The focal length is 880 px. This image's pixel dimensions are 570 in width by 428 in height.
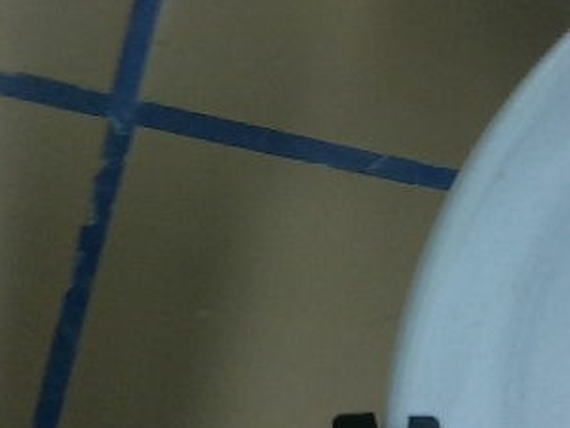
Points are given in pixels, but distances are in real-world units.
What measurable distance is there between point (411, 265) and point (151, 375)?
117 mm

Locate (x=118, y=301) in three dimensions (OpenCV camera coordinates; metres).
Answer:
(-0.066, 0.034, 0.354)

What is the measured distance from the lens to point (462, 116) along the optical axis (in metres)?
0.361

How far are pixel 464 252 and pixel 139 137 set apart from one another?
7.10 inches

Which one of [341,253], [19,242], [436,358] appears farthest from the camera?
[341,253]

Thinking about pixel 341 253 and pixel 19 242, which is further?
pixel 341 253

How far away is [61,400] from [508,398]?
22.0 centimetres

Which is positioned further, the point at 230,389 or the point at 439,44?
the point at 230,389

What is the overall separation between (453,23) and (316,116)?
0.067 m

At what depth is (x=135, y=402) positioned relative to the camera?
36.7 cm

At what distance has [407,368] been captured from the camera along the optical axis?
19.1cm

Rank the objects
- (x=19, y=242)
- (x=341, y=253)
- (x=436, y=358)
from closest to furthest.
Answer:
(x=436, y=358)
(x=19, y=242)
(x=341, y=253)

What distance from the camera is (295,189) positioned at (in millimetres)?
356

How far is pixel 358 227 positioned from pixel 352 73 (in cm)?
6.4

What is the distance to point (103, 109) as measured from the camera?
1.090 ft

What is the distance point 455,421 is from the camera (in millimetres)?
190

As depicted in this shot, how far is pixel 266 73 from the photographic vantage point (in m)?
0.340

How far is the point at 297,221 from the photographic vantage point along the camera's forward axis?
1.180 ft

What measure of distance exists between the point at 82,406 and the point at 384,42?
18.9 centimetres

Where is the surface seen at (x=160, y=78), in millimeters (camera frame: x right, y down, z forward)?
(-47, -51, 333)

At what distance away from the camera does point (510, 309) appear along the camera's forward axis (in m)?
0.191

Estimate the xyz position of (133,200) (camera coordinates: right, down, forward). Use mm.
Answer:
(-58, -5, 344)
